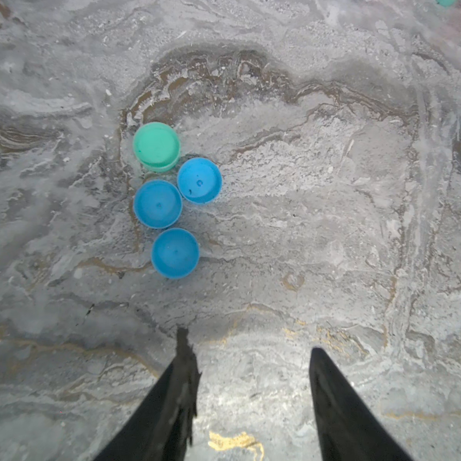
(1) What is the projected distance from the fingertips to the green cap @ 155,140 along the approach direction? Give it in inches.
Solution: Approximately 3.7 in.
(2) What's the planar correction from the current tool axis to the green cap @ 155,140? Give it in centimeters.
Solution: Shift 5.8 cm left and 5.7 cm up.
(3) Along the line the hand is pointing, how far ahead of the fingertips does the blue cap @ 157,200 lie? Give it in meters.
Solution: Looks like 0.075 m.
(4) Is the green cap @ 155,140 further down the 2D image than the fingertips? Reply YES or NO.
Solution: NO.
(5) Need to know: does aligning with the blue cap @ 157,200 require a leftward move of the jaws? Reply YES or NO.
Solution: YES
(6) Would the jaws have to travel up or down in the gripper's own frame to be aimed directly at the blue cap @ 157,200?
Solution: You'd move up.
